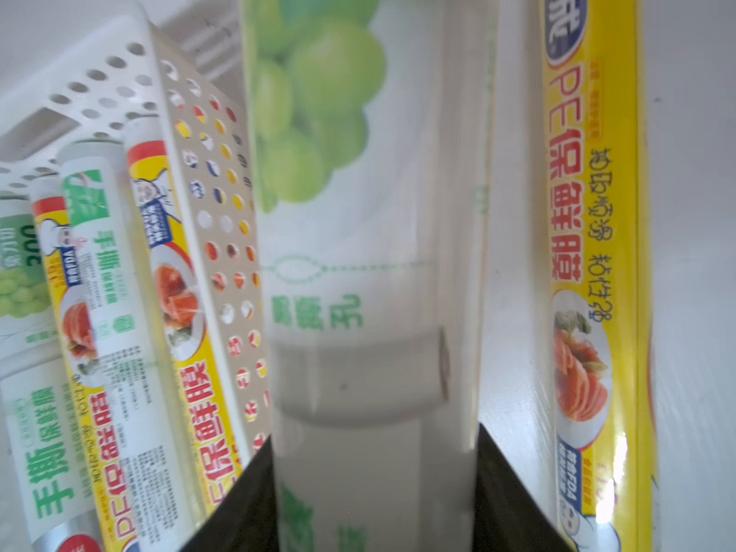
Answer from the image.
quick check: the surface at (610, 57) or the surface at (717, 85) closer to cam? -> It's the surface at (610, 57).
quick check: the surface at (482, 529) or the surface at (4, 108) closer to cam? -> It's the surface at (482, 529).
quick check: the surface at (28, 107) or the surface at (580, 410) closer to cam? -> It's the surface at (580, 410).
how far is the surface at (717, 85) from the surface at (482, 529) in real life
Answer in inches. -> It's about 8.6 in.
The surface at (4, 108) to the surface at (610, 57), how far in inches? -> That's roughly 12.1 in.
What's the distance to the surface at (508, 296) from the camera position in inches? -> Somewhere near 7.0 in.
